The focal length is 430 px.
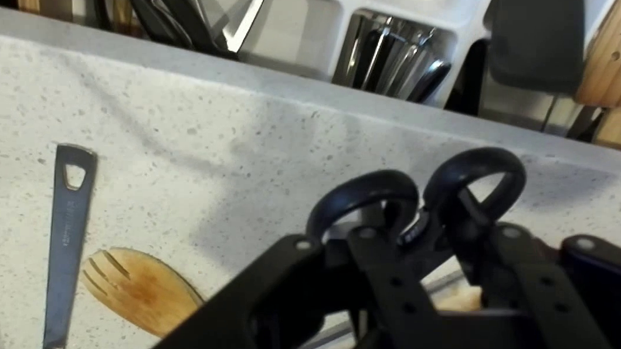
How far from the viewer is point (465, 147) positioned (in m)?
0.250

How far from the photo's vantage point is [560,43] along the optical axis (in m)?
0.323

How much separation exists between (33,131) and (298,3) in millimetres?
212

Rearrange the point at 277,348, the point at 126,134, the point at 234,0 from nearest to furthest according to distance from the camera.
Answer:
the point at 277,348 < the point at 126,134 < the point at 234,0

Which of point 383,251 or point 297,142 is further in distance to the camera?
point 297,142

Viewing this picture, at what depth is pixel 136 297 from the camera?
1.025 ft

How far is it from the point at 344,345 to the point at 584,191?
0.217 meters

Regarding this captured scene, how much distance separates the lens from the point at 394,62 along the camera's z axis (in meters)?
0.344

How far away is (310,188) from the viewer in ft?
0.870

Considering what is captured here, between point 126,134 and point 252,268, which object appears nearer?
point 252,268

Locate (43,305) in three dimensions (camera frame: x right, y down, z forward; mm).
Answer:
(-191, 94, 320)

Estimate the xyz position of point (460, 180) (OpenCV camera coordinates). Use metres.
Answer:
(0.055, 0.002, 0.157)

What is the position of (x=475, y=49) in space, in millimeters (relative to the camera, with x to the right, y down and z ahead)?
(134, -102, 342)

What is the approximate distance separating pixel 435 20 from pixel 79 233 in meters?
0.288

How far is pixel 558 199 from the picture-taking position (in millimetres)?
272

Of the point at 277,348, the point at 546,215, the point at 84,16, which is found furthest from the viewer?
the point at 84,16

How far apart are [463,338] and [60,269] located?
0.294 meters

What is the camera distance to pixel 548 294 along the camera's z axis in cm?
9.0

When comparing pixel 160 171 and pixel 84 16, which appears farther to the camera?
pixel 84 16

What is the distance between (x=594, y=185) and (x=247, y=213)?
222mm

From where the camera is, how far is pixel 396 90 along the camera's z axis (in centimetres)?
34.7

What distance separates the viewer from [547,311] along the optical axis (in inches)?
3.34

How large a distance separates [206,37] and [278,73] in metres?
0.101
